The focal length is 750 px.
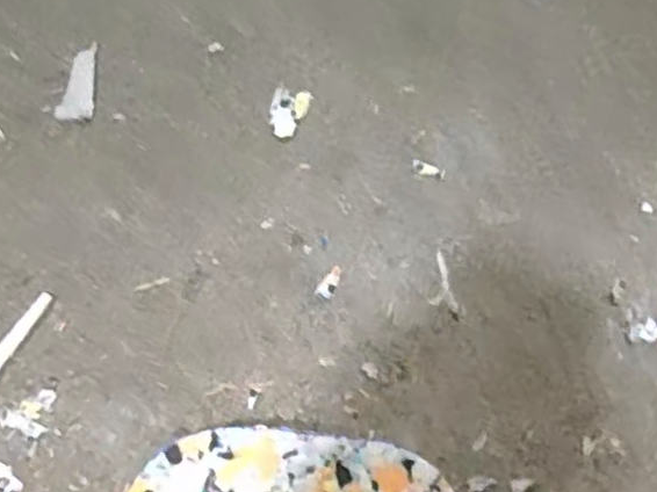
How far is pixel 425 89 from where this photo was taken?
2.523 feet

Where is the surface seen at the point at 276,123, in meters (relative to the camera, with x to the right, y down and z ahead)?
(-0.052, -0.123, 0.751)

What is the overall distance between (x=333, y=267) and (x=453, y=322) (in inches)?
4.60

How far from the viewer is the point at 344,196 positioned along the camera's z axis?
718mm

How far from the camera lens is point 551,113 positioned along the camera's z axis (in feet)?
2.511

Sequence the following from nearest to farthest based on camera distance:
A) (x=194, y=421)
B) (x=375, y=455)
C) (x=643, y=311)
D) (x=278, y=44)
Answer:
(x=375, y=455)
(x=194, y=421)
(x=643, y=311)
(x=278, y=44)

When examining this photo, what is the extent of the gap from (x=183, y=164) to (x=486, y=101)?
0.310 metres

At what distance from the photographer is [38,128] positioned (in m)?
0.735

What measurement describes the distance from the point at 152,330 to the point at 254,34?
34.8 cm

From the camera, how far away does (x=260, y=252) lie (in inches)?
26.92

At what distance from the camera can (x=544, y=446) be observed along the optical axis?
24.14 inches

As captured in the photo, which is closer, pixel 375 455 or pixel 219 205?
pixel 375 455

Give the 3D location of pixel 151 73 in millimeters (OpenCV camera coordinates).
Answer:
(-184, -179, 775)

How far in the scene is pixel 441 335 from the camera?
65.5 cm

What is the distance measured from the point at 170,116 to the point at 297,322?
0.256m

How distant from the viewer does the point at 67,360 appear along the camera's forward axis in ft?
2.053

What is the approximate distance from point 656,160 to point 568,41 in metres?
0.162

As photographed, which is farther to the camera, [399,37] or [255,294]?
[399,37]

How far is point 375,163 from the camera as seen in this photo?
736 mm

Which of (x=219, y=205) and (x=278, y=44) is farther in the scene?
(x=278, y=44)

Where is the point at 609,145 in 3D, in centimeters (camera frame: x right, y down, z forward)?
(28.0, -10.0, 75.6)

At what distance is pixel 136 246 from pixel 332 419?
23.6cm

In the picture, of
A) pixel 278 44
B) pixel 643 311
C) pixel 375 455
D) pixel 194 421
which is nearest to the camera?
pixel 375 455
